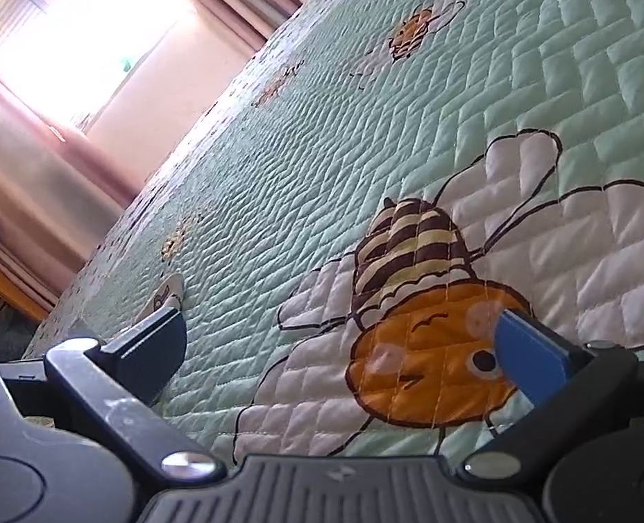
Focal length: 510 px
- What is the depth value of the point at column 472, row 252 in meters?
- 0.172 m
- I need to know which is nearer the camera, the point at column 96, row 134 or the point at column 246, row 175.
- The point at column 246, row 175
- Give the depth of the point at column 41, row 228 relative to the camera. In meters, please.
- 2.203 m
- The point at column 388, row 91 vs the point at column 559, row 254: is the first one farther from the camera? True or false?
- True
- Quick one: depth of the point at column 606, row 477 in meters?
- 0.052 m
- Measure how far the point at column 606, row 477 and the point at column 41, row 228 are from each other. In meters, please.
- 2.550 m
